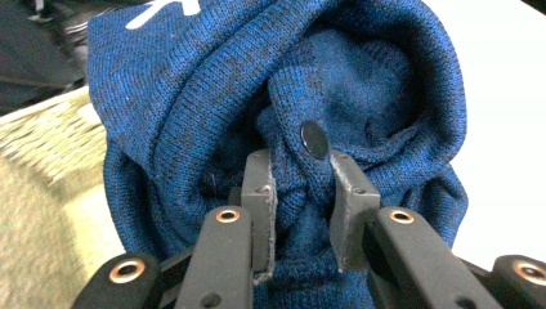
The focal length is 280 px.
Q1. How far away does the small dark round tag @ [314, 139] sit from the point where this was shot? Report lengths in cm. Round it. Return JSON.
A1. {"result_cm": 9}

